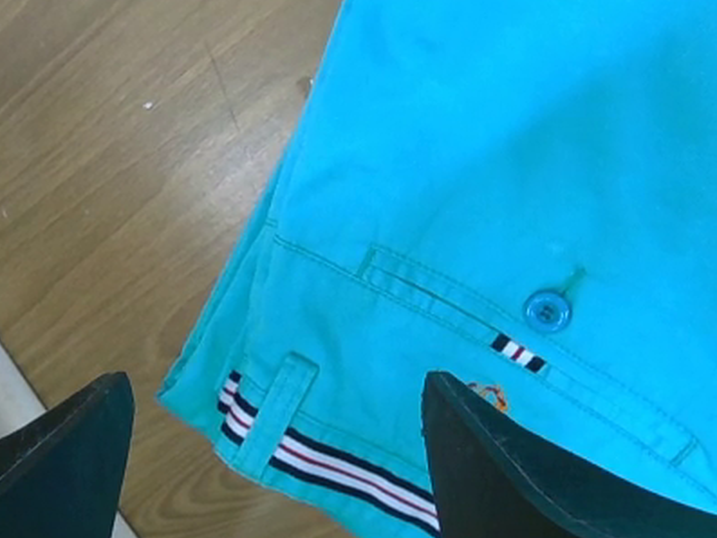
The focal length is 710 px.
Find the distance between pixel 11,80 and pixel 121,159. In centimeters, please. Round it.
approximately 6 centimeters
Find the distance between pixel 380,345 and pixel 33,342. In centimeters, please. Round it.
approximately 18 centimeters
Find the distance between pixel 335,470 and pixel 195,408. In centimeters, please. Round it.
approximately 7 centimeters
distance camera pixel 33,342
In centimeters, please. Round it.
approximately 33 centimeters
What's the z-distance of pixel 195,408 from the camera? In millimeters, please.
approximately 304 millimeters
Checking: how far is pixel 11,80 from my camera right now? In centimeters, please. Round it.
approximately 30 centimeters
